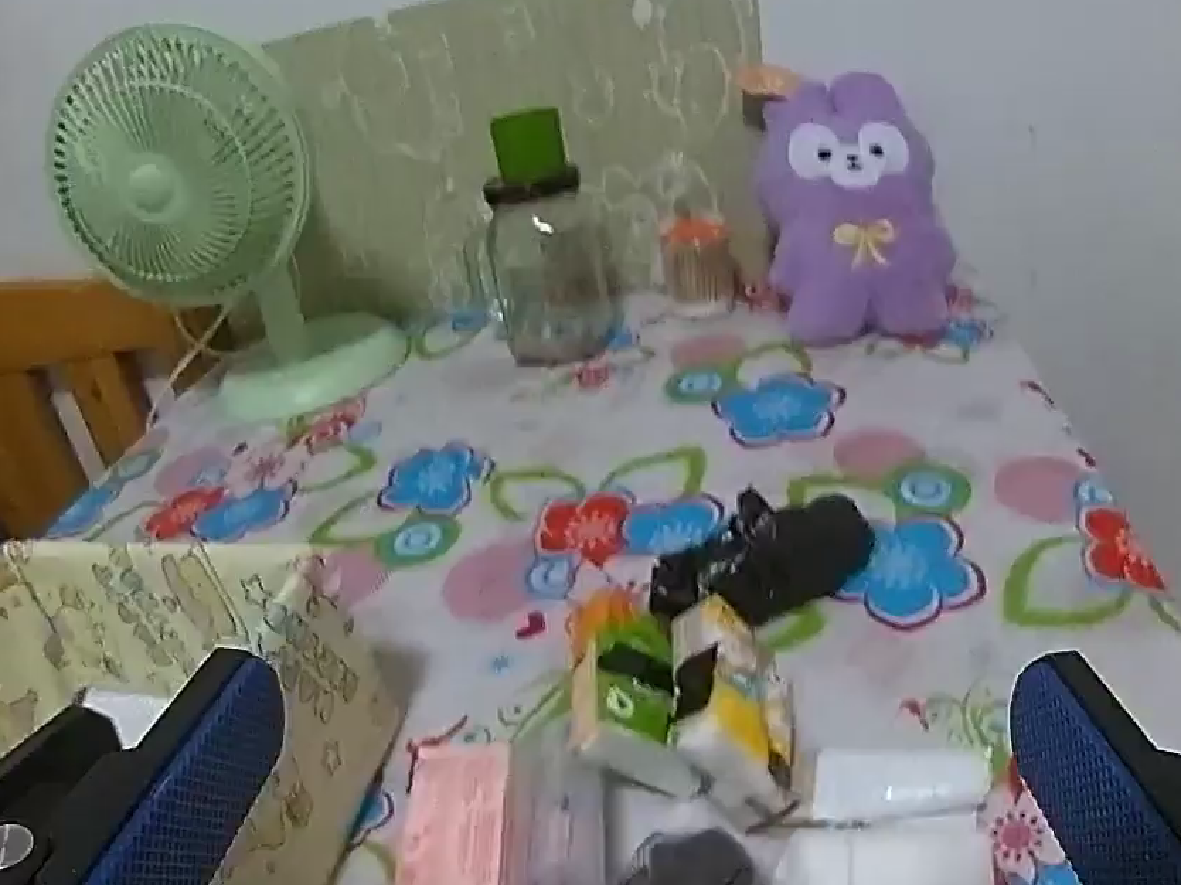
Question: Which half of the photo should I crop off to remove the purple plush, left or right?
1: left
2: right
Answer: 2

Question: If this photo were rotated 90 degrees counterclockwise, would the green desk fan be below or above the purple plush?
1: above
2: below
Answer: 2

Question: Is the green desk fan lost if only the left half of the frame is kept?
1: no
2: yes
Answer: 1

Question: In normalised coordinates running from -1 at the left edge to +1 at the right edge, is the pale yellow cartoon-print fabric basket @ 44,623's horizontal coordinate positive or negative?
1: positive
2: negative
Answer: 2

